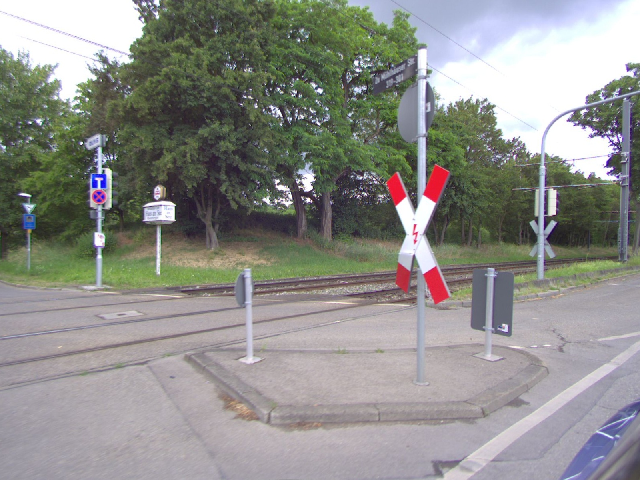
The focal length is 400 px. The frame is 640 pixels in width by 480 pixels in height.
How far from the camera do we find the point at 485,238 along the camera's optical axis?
151 ft

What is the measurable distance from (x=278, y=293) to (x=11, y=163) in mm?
29936

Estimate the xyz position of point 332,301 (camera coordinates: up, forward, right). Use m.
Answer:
(-1.48, 9.92, 0.29)

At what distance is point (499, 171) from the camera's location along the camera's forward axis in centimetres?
4025

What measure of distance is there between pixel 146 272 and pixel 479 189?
2623 cm

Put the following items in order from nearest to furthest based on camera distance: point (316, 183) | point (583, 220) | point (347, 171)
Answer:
point (316, 183) → point (347, 171) → point (583, 220)

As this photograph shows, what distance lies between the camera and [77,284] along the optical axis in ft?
38.2

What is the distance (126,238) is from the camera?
83.7ft

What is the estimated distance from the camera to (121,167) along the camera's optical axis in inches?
872

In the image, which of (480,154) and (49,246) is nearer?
(49,246)

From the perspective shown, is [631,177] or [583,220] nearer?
[631,177]

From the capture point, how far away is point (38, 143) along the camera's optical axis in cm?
3296

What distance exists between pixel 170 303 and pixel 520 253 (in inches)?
1609

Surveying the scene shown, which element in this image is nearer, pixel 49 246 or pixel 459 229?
pixel 49 246

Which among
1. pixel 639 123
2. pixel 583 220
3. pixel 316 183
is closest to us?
pixel 316 183

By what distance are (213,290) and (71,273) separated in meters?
7.44

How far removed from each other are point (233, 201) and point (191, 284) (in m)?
8.65

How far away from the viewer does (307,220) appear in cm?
2808

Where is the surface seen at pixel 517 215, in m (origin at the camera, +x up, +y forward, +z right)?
(2.80, 49.77, 23.68)

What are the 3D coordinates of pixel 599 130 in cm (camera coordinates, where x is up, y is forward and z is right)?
(848, 3369, 2242)

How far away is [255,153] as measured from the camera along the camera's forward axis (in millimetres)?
18429

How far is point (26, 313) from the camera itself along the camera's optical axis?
732 cm

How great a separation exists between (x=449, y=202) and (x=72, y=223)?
95.5 ft
